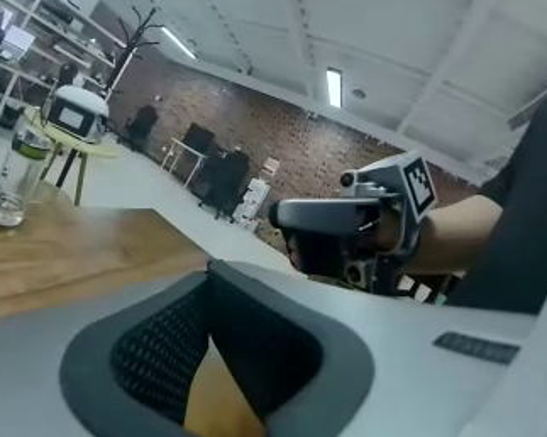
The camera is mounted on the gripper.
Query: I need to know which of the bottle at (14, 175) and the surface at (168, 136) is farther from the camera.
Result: surface at (168, 136)
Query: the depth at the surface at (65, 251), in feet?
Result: 1.2
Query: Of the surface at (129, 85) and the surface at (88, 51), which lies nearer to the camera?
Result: surface at (88, 51)
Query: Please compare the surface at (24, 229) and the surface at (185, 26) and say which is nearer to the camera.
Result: surface at (24, 229)
